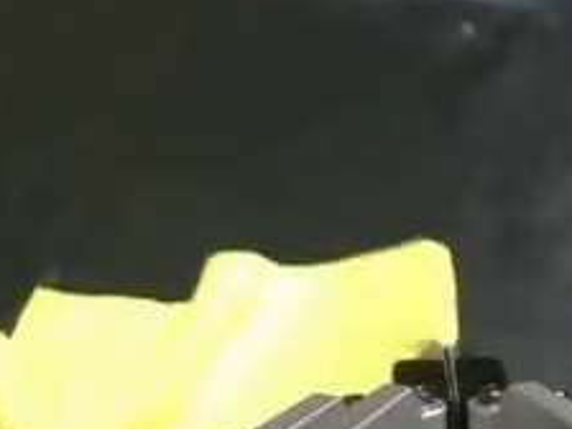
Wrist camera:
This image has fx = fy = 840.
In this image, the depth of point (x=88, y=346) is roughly 30.0 cm.
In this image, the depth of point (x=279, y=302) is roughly 28.7 cm.
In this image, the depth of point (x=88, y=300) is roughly 31.5 cm.
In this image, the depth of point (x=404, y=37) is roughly 40.6 cm.
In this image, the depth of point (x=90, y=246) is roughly 34.5 cm.
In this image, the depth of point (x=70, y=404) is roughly 28.1 cm.
